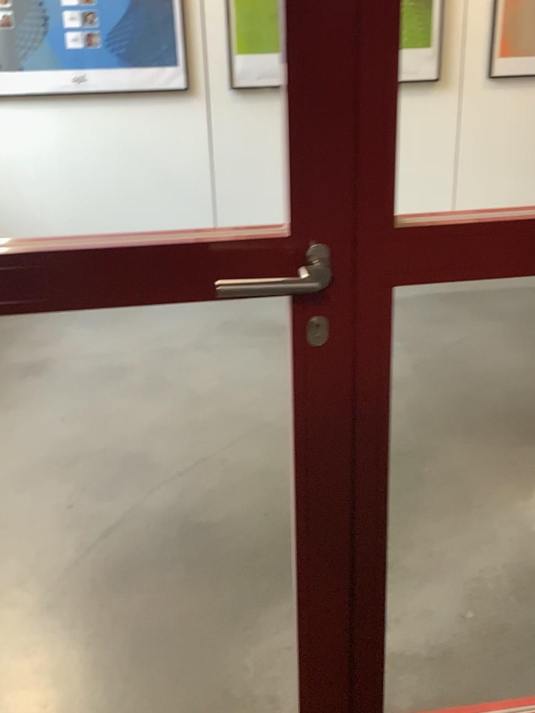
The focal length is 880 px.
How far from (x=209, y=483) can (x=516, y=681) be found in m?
1.05

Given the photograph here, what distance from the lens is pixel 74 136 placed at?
3.77m

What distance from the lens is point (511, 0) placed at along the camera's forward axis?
368 cm

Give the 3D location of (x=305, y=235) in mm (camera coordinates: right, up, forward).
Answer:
(52, 168, 1219)

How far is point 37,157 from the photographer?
12.4 ft

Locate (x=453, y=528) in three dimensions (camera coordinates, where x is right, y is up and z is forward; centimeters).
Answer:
(50, -46, 238)

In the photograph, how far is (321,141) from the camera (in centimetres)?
116

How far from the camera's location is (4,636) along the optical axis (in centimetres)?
212

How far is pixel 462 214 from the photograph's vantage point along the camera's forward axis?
4.15 ft

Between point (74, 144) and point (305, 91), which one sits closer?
point (305, 91)

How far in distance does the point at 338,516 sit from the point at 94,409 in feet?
5.70

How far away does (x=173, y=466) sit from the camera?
2709 millimetres

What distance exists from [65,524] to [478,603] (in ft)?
3.66

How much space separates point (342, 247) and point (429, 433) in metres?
1.68

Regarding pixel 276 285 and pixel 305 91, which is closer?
pixel 305 91

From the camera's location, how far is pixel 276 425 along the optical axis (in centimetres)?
291

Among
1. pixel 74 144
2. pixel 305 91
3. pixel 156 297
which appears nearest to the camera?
pixel 305 91

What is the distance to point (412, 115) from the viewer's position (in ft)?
12.8

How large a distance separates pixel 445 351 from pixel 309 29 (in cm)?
234

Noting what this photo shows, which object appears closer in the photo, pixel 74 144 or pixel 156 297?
pixel 156 297

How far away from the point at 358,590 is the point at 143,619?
2.60 ft

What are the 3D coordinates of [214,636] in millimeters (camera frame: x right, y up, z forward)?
(-120, -636, 2074)

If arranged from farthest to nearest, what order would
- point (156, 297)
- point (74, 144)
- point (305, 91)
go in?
point (74, 144), point (156, 297), point (305, 91)
